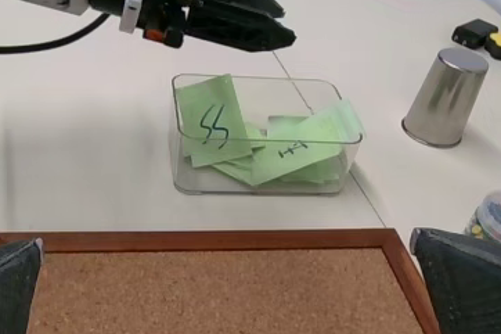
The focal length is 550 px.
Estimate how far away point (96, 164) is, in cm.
47.0
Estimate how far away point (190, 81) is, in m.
0.496
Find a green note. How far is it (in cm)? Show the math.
Pixel: (213, 126)
Edges: (181, 131), (241, 114)
Span in pixels = √((241 − 181)² + (131 − 114)²) = 62 px
Actual span ≈ 5.2 cm
Depth = focal length × actual span ÷ span in pixels = 550 × 5.2 ÷ 62 = 46.1 cm
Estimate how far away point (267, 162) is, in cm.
43.7
